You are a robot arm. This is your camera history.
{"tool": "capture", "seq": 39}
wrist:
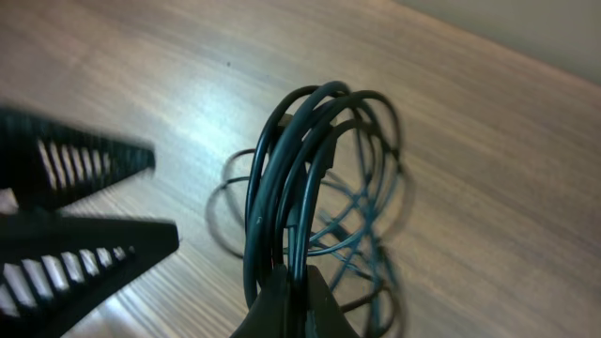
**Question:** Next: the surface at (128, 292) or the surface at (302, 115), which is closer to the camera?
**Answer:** surface at (302, 115)

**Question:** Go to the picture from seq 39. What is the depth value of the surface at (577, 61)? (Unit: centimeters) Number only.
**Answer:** 44.0

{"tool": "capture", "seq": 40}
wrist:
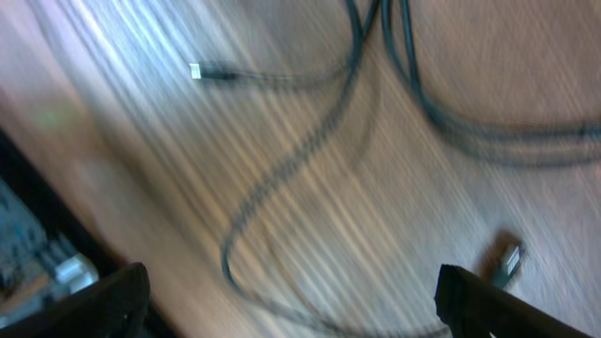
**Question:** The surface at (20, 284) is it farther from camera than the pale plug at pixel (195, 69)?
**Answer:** yes

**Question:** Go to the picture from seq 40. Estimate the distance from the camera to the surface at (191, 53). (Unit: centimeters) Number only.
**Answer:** 18.0

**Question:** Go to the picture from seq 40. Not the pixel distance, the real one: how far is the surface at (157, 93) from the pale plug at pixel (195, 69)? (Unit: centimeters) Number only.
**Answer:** 3.4

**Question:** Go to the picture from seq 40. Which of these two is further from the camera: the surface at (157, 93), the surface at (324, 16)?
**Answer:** surface at (157, 93)

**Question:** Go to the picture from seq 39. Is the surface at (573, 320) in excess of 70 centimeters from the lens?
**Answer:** no

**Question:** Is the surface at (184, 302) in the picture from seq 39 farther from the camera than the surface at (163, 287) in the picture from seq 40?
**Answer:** yes

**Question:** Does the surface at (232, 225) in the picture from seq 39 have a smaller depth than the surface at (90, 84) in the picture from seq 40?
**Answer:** no

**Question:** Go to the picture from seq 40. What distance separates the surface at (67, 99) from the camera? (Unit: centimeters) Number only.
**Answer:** 21.8

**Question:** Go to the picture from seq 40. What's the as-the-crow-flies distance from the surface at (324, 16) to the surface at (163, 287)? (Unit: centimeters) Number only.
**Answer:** 24.6

